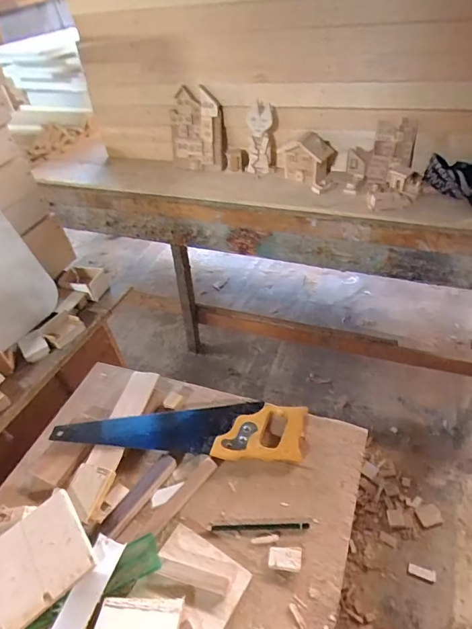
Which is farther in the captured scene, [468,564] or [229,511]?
[468,564]

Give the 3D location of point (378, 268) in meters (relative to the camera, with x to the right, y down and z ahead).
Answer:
(0.439, -0.141, 1.280)

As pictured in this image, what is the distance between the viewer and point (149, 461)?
66.3 centimetres

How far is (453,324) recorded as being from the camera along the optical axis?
6.090 feet

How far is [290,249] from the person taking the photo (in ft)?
4.45

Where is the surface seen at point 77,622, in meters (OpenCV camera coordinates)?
(-0.189, 0.368, 0.498)

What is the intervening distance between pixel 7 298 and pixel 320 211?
85.6cm

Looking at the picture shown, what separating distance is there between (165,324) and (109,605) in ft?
4.91

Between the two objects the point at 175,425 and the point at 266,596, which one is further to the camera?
the point at 175,425

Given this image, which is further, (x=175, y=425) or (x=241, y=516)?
(x=175, y=425)

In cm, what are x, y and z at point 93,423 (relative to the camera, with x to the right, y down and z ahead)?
(-23.2, 17.8, 67.9)

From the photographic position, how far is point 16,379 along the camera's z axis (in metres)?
0.79

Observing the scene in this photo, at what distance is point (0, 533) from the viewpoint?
58.7 cm

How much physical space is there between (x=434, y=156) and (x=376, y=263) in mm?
340

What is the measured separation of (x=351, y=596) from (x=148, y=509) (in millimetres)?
855

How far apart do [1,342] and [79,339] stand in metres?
0.14

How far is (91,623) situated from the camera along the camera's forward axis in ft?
1.65

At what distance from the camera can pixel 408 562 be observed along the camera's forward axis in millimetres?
1199

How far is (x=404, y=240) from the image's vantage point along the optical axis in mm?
1178

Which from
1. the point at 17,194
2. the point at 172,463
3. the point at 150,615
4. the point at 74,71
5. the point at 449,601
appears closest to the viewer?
the point at 150,615

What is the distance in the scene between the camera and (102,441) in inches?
26.07

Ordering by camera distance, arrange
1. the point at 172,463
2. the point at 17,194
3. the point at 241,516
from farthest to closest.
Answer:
1. the point at 17,194
2. the point at 172,463
3. the point at 241,516

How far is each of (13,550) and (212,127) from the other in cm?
124.7
